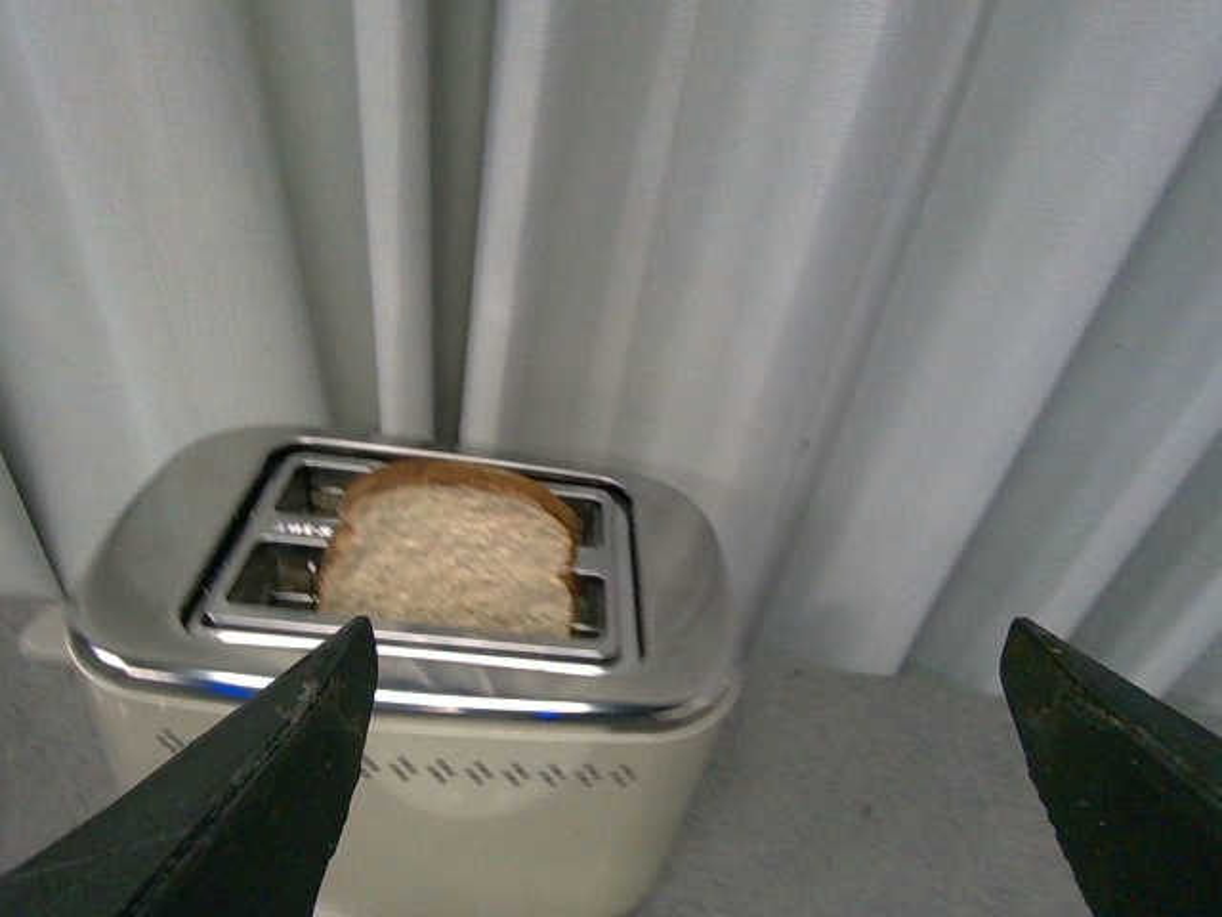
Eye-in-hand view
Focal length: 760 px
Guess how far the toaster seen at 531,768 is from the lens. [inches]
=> 10.8 in
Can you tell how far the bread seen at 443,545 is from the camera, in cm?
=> 29.2 cm
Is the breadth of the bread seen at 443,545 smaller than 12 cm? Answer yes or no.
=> yes
